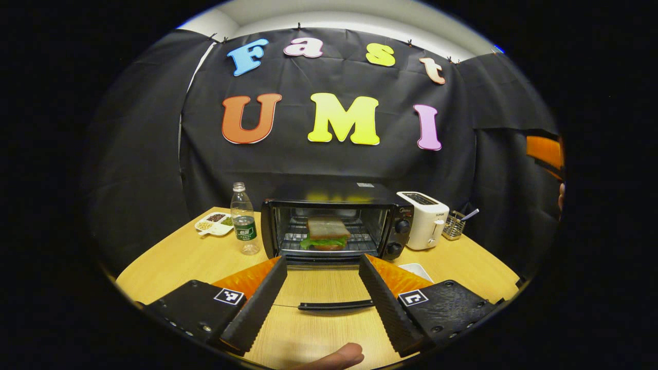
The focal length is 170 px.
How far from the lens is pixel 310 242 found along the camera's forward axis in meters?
0.360

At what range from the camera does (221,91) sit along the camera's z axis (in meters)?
0.584

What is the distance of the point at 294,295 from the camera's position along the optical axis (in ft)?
0.858

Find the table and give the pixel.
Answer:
(170, 262)

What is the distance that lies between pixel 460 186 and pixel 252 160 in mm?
1165

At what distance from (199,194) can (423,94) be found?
136.2 cm

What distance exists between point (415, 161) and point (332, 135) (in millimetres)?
430

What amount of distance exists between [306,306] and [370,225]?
285mm

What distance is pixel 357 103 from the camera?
0.693 metres

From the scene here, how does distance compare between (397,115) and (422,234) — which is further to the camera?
(397,115)

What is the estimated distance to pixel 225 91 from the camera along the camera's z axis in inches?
23.28

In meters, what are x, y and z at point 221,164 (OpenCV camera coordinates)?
(-0.519, -0.136, 0.677)

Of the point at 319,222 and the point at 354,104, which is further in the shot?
the point at 354,104

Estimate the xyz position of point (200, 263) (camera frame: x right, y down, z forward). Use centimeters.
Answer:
(-32.6, 21.9, 28.5)

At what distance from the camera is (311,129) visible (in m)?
0.710

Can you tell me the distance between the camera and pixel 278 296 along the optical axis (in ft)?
0.828

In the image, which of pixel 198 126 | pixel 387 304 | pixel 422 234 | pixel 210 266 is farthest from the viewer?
pixel 198 126

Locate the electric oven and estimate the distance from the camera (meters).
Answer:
[336,221], 0.433 meters

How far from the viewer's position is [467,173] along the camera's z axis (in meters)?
0.735
